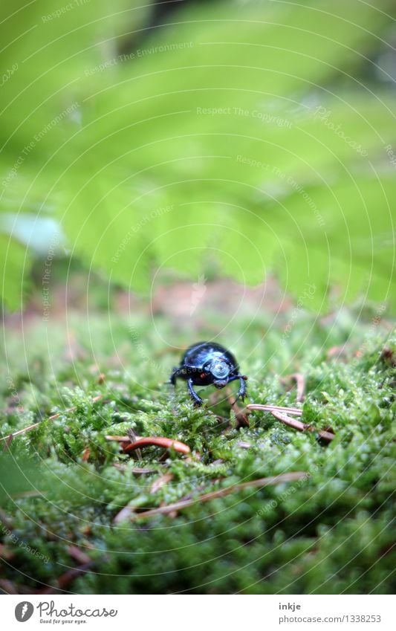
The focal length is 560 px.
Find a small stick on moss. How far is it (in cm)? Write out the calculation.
Position in the image: (221, 493)
Endpoints: (131, 517), (306, 473)
Size in the image = sqrt((306 - 131)^2 + (517 - 473)^2) = 180 px
Actual size: about 3.1 cm
Depth = focal length * actual size / size in the image = 560 * 3.1 / 180 = 9.6 cm
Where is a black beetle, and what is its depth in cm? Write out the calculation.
Position in the image: (208, 369)
Endpoints: (174, 368), (247, 377)
Size in the image = sqrt((247 - 174)^2 + (377 - 368)^2) = 74 px
Actual size: about 1.5 cm
Depth = focal length * actual size / size in the image = 560 * 1.5 / 74 = 11.4 cm
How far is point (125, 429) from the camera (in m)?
0.11
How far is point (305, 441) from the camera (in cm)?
10.1
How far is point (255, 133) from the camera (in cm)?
8.7
